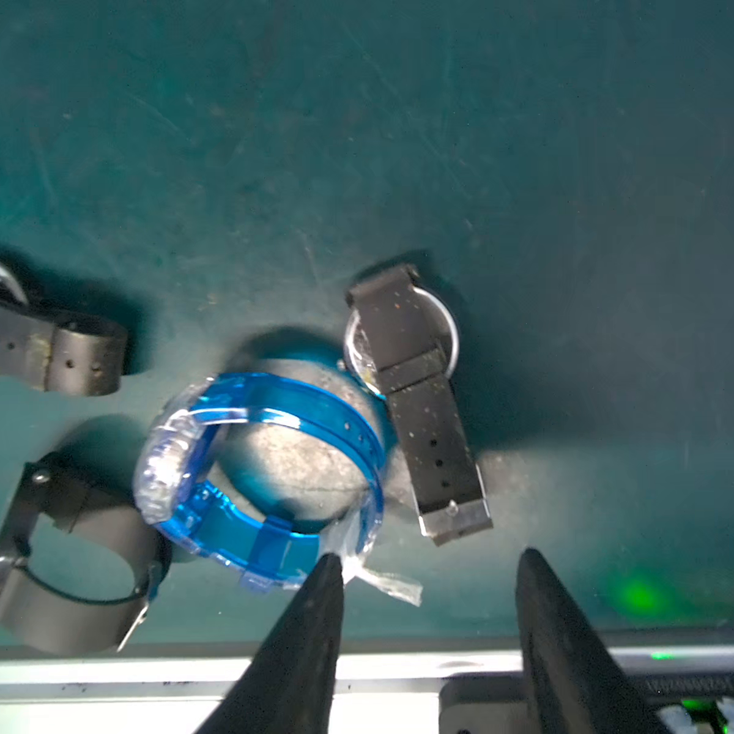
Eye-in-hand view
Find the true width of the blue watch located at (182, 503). ~8 cm
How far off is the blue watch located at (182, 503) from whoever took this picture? ~13 cm
